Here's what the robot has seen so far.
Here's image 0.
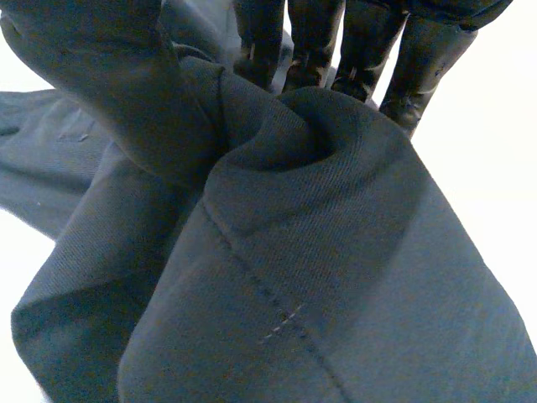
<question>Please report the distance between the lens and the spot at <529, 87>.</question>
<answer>~41.6 cm.</answer>
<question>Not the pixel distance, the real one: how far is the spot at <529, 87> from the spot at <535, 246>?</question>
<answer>~21.2 cm.</answer>
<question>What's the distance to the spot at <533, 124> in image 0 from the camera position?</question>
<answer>~42.2 cm.</answer>
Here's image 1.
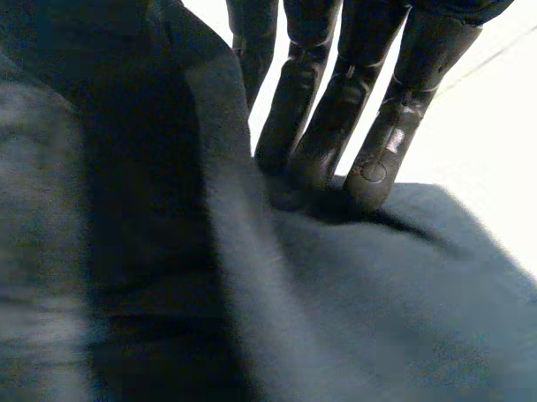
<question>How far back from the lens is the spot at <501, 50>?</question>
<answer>~75.5 cm.</answer>
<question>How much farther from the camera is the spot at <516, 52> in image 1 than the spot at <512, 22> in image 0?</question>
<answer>32.9 cm.</answer>
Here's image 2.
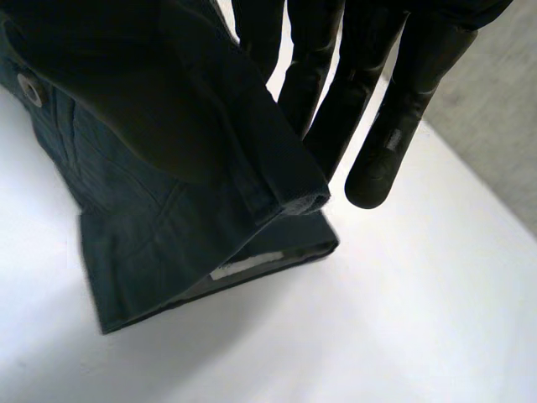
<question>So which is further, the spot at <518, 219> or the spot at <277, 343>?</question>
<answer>The spot at <518, 219>.</answer>
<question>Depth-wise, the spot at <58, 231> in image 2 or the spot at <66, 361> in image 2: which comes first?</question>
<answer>The spot at <66, 361> in image 2.</answer>
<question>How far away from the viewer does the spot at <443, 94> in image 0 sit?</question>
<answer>~45.8 cm.</answer>
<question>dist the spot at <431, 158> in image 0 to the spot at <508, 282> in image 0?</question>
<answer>~19.5 cm.</answer>
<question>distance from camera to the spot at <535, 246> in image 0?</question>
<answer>~44.7 cm.</answer>
